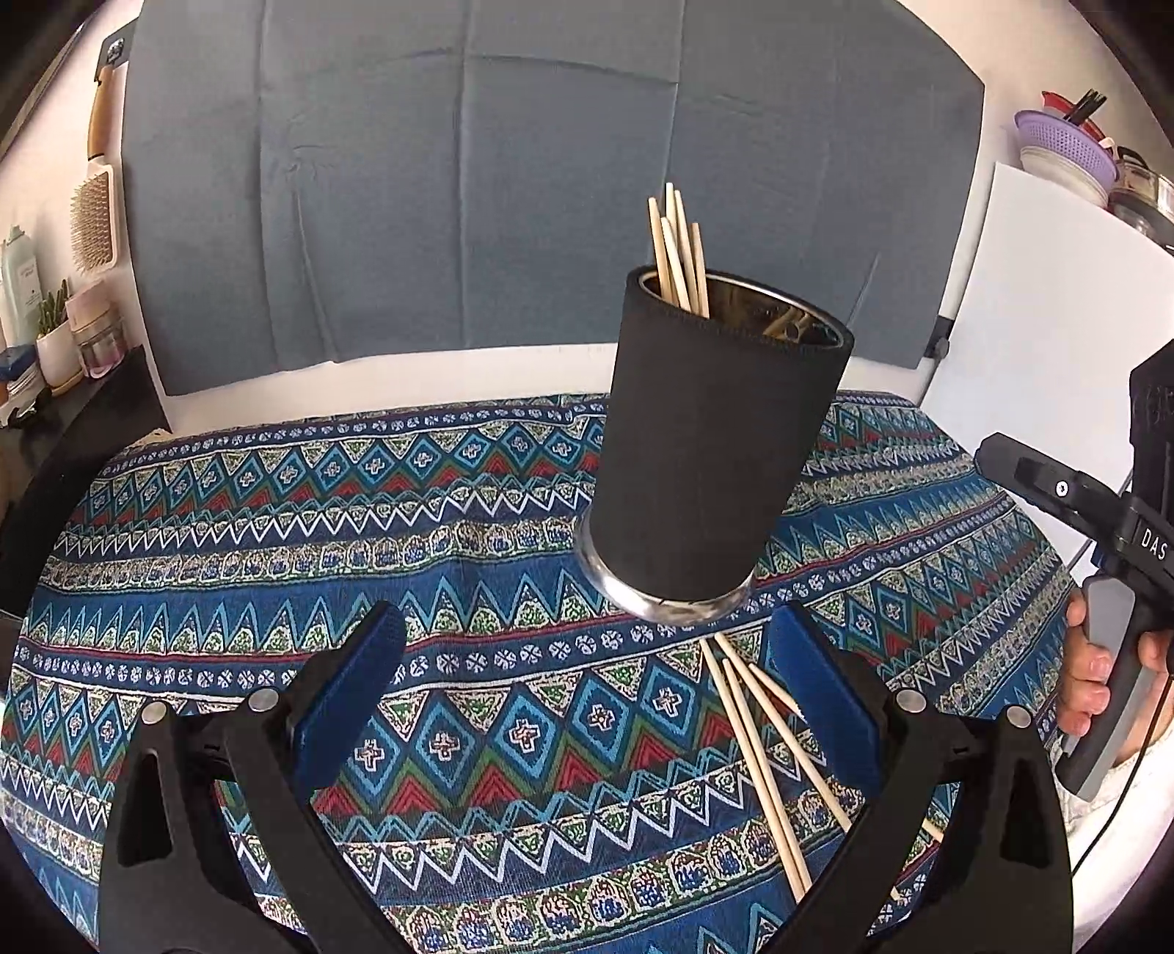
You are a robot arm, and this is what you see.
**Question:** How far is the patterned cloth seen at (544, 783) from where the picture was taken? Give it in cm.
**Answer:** Roughly 16.5 cm.

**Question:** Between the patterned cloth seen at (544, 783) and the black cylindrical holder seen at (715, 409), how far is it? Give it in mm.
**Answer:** Roughly 174 mm.

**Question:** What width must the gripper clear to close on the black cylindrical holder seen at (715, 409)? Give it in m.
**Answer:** Roughly 0.094 m.

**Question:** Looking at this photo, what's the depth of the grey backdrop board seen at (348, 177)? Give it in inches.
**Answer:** Roughly 11.9 in.

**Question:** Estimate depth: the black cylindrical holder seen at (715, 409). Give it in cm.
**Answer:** Roughly 16.7 cm.

